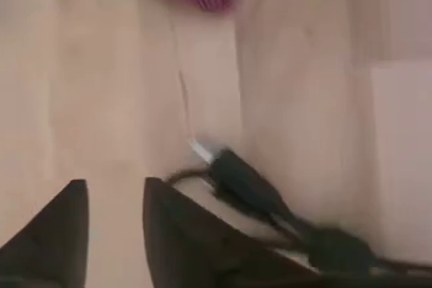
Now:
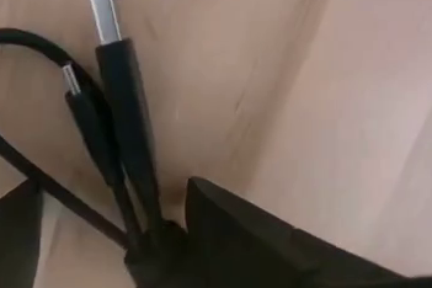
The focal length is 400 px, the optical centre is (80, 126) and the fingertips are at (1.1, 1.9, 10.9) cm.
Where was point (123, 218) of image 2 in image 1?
[284, 237]
